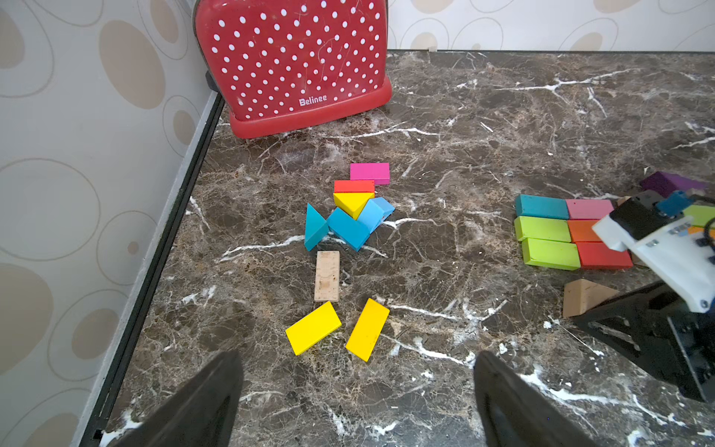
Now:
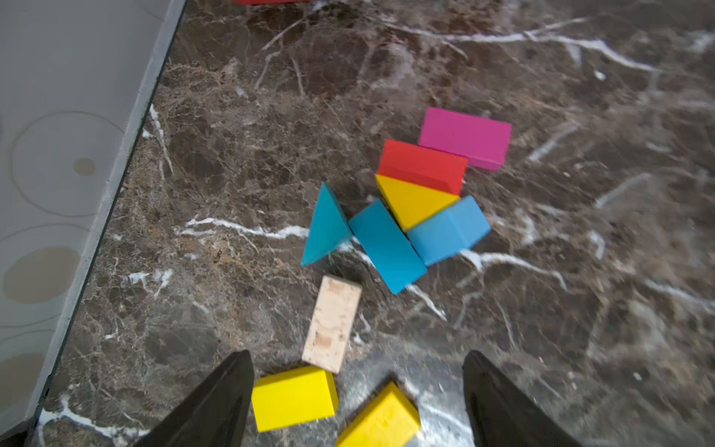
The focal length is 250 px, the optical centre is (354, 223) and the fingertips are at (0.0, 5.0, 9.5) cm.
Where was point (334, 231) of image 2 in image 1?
[320, 223]
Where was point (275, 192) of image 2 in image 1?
[278, 222]
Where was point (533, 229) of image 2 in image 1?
[414, 204]
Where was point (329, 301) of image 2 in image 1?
[323, 262]
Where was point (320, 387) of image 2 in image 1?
[328, 310]
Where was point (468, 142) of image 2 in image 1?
[372, 173]
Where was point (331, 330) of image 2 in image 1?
[328, 277]
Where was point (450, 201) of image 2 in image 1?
[370, 195]
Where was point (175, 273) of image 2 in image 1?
[218, 286]
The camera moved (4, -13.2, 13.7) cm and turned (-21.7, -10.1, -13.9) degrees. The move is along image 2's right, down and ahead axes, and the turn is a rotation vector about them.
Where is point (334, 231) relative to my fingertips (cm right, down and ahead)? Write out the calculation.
Same point in image 1: (320, 223)
Lens distortion: small
With the camera's turn undone = (320, 223) rotated by (21.7, 10.1, 13.9) degrees = (377, 121)
Shift in y = 121 - 231 = -110 px
Pixels from centre = 121 - 223 = -102 px
Depth = (focal length × move down - pixels from centre × move ahead) / shift = (250 × (-13.2) - (-102) × 13.7) / (-110) = (-3300 - (-1397.4)) / (-110) = -1902.6 / (-110) = 17.3 cm
Right of the camera = (x - centre x) × depth / focal length = (334 - 354) × 17.3 / 250 = -1.4 cm
Down from the camera = (y - centre y) × depth / focal length = (231 - 223) × 17.3 / 250 = 0.6 cm
From the fingertips = (right, down, depth) - fingertips = (-1.4, 0.6, 17.3) - (0.0, 5.0, 9.5) = (-1.4, -4.4, 7.8) cm
Would the fingertips close on that exact spot? no
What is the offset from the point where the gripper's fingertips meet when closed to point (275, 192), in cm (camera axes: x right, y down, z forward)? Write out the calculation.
Same point in image 1: (278, 222)
Lens distortion: small
With the camera's turn undone = (278, 222) rotated by (21.7, 10.1, 13.9) degrees = (334, 111)
Shift in y = 111 - 192 = -81 px
Pixels from centre = 111 - 223 = -112 px
Depth = (focal length × move down - pixels from centre × move ahead) / shift = (250 × (-13.2) - (-112) × 13.7) / (-81) = (-3300 - (-1534.4)) / (-81) = -1765.6 / (-81) = 21.8 cm
Right of the camera = (x - centre x) × depth / focal length = (275 - 354) × 21.8 / 250 = -6.9 cm
Down from the camera = (y - centre y) × depth / focal length = (192 - 223) × 21.8 / 250 = -2.7 cm
From the fingertips = (right, down, depth) - fingertips = (-6.9, -2.7, 21.8) - (0.0, 5.0, 9.5) = (-6.9, -7.7, 12.3) cm
Would the fingertips close on that exact spot? no
